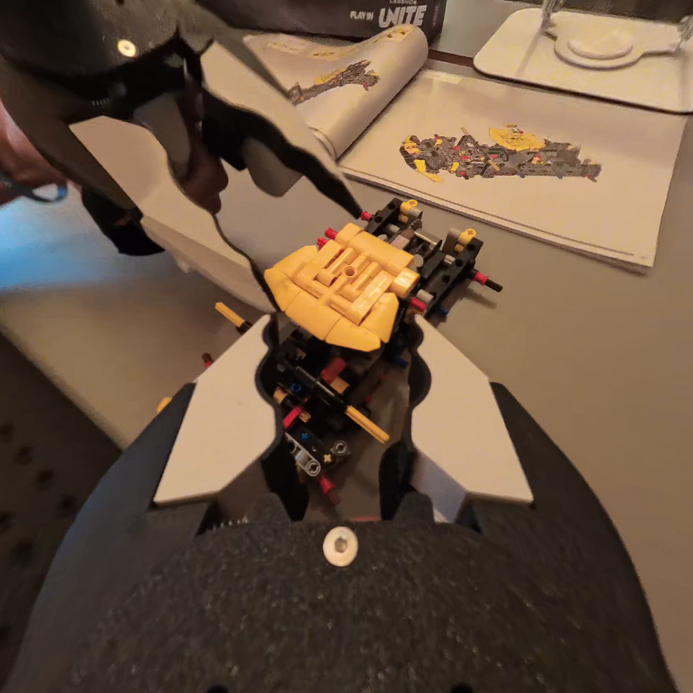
Estimate how far the white tray @ (x=600, y=64) lies from the yellow panel @ (x=337, y=285) in the physical scene. In cm, please. Just the number.
=> 40.8
How far does the camera sit from the yellow panel @ (x=337, y=285), in cm? Just the number.
=> 13.7
Determine whether the white tray @ (x=600, y=64) or the open instruction book @ (x=525, y=195) is closer to the camera.
=> open instruction book
Is the distance from the camera to the chassis @ (x=318, y=386) greater than the distance to the surface at (x=543, y=441)?
=> yes
Compute the depth difference, the surface at (x=582, y=249) minus the surface at (x=4, y=532). In cm, please. Just the number.
=> 6.8
i need the depth for the surface at (x=95, y=176)
In cm, please. Just the number.
=> 11.1
Say the depth of the surface at (x=239, y=278). In cm, please. Just the number.
=> 13.0
Tell me the distance between the camera and the surface at (x=607, y=123). In cm, please. Just the number.
=> 26.9
